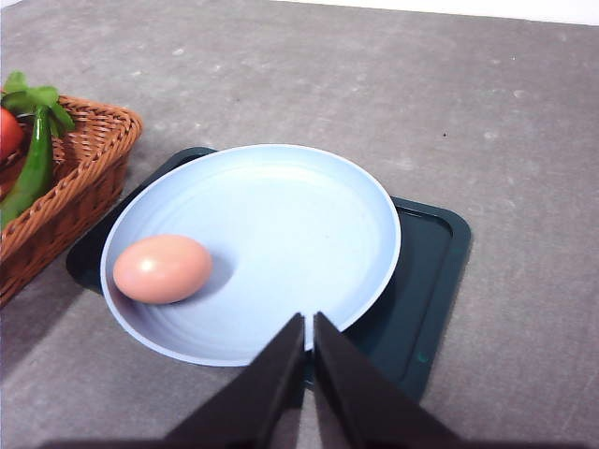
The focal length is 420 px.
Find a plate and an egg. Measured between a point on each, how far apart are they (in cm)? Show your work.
Plate: pixel (298, 228), depth ~ 31.5 cm
Egg: pixel (163, 268), depth ~ 25.1 cm
Difference across the image ~ 8.2 cm
Depth difference = 31.5 - 25.1 = 6.4 cm
Straight-line distance = sqrt(difference across the image**2 + depth difference**2) = sqrt(8.2**2 + 6.4**2) = 10.4 cm
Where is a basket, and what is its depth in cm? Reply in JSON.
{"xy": [49, 224], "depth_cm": 28.9}
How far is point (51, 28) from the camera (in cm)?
65.6
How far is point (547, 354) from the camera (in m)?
0.245
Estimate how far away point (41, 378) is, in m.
0.256
